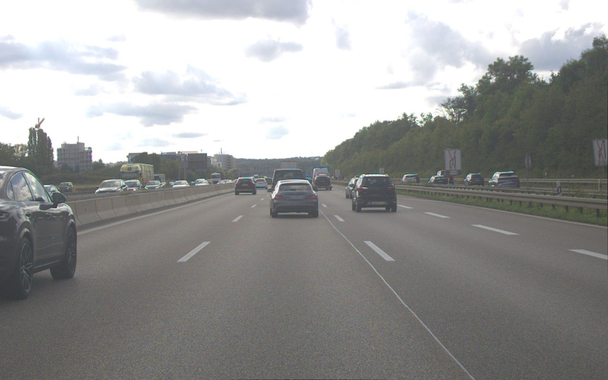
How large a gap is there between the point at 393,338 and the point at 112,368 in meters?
2.70

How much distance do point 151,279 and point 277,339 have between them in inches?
237

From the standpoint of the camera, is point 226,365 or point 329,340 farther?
point 329,340

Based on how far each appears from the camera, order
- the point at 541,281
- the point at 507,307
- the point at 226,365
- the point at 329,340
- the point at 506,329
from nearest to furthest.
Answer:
the point at 226,365, the point at 329,340, the point at 506,329, the point at 507,307, the point at 541,281

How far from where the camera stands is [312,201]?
128ft

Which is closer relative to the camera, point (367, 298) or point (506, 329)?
point (506, 329)

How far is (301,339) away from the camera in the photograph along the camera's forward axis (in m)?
9.96

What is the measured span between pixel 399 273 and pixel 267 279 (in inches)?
82.0

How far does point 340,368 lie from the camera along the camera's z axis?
27.4 feet

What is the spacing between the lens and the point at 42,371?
8345 mm

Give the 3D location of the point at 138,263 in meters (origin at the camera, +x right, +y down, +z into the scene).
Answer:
(-2.77, 1.30, 18.32)

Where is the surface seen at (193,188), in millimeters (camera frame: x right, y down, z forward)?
(-6697, 169, 67323)

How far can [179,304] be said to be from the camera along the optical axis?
497 inches

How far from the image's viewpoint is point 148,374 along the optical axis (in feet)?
27.4

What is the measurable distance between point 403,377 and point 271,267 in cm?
925

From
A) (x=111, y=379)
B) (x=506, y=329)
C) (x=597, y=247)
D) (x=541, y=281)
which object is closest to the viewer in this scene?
(x=111, y=379)

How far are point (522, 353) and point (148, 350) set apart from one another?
3.15m

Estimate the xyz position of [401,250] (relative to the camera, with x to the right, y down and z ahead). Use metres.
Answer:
(1.93, 1.23, 21.01)

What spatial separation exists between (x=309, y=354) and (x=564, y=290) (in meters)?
5.56

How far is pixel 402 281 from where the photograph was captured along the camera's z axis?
590 inches

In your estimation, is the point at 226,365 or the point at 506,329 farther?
the point at 506,329

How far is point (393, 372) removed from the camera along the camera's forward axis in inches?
323

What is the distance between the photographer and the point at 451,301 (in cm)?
1261
